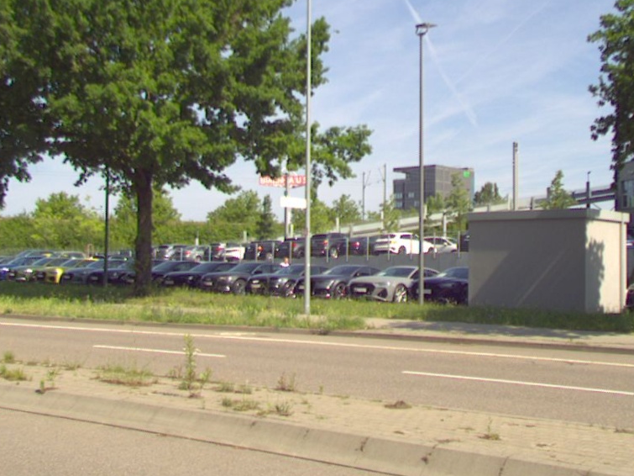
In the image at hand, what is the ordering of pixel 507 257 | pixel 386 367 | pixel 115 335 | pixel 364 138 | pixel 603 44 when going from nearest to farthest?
pixel 386 367 → pixel 603 44 → pixel 115 335 → pixel 507 257 → pixel 364 138

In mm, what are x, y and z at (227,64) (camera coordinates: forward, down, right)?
(26664, -5372, -2849)

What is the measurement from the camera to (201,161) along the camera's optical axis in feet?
88.5

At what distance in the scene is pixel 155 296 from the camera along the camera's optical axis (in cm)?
3018

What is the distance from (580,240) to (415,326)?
535 centimetres

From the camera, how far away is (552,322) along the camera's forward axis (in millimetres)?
19265

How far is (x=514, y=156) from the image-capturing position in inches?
2133

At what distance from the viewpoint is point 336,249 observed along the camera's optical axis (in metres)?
49.4

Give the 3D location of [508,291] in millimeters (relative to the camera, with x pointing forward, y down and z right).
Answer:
(23066, 1436, 5283)

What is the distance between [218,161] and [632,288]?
13527 mm

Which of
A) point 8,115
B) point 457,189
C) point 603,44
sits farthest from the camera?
point 457,189

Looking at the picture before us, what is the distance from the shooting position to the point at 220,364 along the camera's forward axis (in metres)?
11.6

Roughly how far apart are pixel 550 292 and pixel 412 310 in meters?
3.68

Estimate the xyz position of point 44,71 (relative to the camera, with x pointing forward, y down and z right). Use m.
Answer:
(25.01, -4.81, -8.13)

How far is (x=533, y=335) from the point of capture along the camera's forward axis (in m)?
17.1

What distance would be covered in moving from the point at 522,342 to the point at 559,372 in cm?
459

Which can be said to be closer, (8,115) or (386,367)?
(386,367)

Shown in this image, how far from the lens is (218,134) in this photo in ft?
108

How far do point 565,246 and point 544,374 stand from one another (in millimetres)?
11630

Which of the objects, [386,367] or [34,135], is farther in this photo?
[34,135]

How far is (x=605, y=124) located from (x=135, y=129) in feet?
48.1

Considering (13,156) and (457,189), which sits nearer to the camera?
(13,156)

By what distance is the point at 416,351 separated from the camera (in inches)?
575
